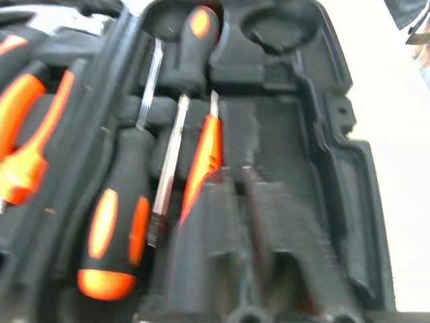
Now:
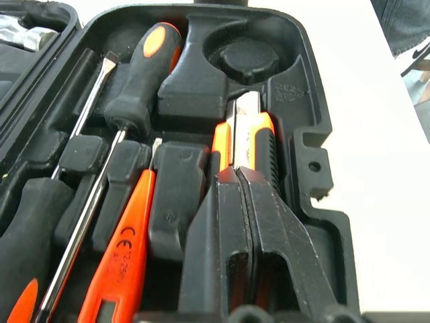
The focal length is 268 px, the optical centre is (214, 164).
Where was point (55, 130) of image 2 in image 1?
[131, 94]
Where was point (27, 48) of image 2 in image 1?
[92, 33]
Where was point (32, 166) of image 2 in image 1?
[121, 122]
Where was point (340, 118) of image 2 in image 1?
[354, 79]
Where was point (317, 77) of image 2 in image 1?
[337, 46]
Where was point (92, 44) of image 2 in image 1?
[145, 27]
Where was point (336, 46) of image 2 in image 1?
[347, 21]
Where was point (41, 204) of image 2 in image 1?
[137, 146]
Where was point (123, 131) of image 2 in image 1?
[187, 93]
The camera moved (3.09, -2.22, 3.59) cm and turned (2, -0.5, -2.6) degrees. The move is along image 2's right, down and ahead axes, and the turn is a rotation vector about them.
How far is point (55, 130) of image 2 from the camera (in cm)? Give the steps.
Same point in image 1: (131, 94)
Lens distortion: small
With the camera's turn undone = (131, 94) rotated by (-2, 0.5, 2.6) degrees = (137, 100)
Disparity in x = 137 - 55 = 82 px
Pixels from centre = 137 - 214 = -77 px
Depth = (focal length · move right - pixels from centre · move ahead) / disparity = (268 · 3.09 - (-77) · 3.59) / 82 = (828.12 - (-276.43)) / 82 = 1104.55 / 82 = 13.5 cm
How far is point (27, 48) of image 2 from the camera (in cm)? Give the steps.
Same point in image 1: (92, 33)
Lens distortion: small
With the camera's turn undone = (92, 33) rotated by (-2, 0.5, 2.6) degrees = (103, 40)
Disparity in x = 103 - 27 = 76 px
Pixels from centre = 103 - 214 = -111 px
Depth = (focal length · move right - pixels from centre · move ahead) / disparity = (268 · 3.09 - (-111) · 3.59) / 76 = (828.12 - (-398.49)) / 76 = 1226.61 / 76 = 16.1 cm
